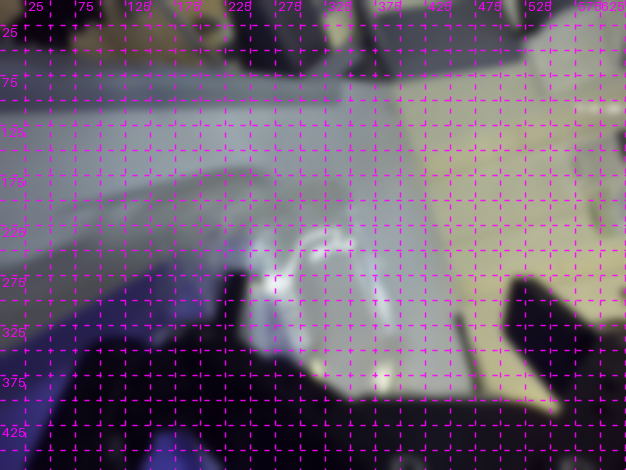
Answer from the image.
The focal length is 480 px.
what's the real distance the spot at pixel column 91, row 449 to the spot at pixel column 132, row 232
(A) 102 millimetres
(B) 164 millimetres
B
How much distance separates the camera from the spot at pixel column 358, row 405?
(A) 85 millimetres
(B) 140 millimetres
A
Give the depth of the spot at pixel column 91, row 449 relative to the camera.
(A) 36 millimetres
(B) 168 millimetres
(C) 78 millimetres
C
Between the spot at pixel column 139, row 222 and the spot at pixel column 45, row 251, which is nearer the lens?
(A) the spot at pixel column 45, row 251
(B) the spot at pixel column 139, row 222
A
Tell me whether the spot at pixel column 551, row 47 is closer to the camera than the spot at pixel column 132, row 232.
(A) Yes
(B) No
B
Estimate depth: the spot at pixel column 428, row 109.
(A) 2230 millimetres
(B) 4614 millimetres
B
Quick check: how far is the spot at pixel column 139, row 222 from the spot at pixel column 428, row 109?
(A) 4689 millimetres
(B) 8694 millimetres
A
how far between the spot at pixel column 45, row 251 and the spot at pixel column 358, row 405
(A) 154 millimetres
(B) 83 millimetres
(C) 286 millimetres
A
